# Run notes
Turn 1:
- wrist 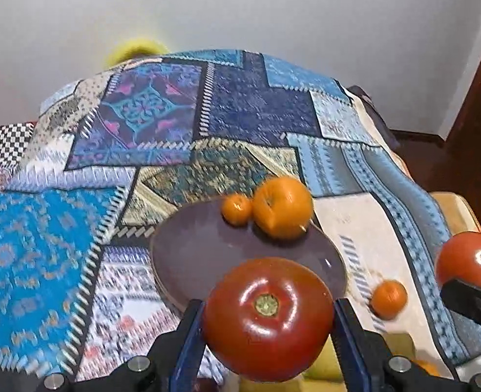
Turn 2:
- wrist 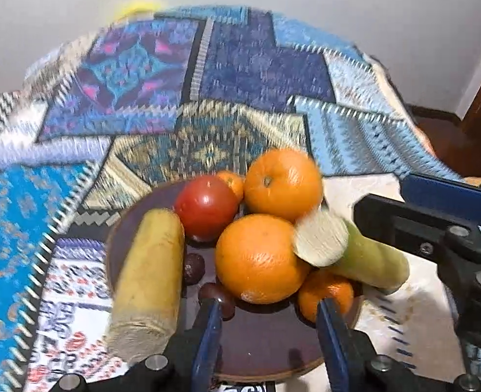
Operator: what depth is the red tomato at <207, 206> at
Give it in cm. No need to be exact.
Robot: 22 cm
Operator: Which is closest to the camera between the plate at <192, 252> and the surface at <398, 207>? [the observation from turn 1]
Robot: the plate at <192, 252>
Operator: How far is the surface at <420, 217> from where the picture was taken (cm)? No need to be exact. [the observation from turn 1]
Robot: 34 cm
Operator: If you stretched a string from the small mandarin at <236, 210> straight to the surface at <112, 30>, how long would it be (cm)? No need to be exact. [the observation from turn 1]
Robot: 120 cm
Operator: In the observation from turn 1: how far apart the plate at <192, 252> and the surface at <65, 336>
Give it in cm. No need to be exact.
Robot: 15 cm
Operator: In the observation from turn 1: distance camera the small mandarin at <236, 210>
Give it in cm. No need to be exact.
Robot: 33 cm
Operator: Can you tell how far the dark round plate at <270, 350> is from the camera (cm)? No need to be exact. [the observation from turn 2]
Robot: 17 cm
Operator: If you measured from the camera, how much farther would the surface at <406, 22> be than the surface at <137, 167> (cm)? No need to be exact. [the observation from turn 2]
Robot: 95 cm
